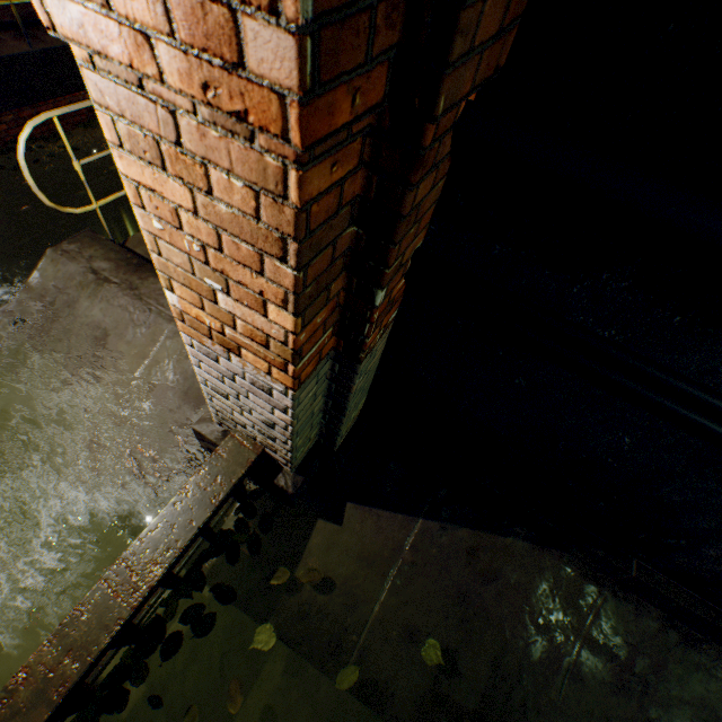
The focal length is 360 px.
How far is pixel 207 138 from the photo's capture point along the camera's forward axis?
0.83 m

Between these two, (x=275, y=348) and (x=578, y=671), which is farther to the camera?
(x=578, y=671)

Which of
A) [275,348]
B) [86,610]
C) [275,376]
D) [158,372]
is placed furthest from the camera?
[158,372]

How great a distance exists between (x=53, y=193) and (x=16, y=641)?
8273 mm

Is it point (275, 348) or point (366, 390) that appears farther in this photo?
point (366, 390)

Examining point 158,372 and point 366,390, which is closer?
point 366,390

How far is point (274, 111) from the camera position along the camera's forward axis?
2.16 ft

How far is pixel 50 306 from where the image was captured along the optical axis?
3172 millimetres

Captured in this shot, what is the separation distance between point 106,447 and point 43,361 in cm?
100

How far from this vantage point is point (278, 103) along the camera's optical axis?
0.64 meters

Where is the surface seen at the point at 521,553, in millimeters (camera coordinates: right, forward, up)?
(1110, 2492, -1328)

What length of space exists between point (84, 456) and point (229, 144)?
282cm

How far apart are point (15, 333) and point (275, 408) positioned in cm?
290

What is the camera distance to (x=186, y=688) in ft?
7.09

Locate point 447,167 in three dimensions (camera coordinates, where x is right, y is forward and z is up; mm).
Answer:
(283, 1186, 635)

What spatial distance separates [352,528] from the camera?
2604 mm

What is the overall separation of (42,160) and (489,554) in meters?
9.63

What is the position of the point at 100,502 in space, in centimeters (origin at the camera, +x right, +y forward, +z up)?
(-182, 253, -99)

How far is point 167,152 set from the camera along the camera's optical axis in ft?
3.03

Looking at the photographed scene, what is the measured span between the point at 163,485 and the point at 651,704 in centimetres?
352

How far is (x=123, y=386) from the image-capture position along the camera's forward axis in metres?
2.95

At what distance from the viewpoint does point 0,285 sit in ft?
23.8

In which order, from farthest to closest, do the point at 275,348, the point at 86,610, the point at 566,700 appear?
1. the point at 566,700
2. the point at 86,610
3. the point at 275,348
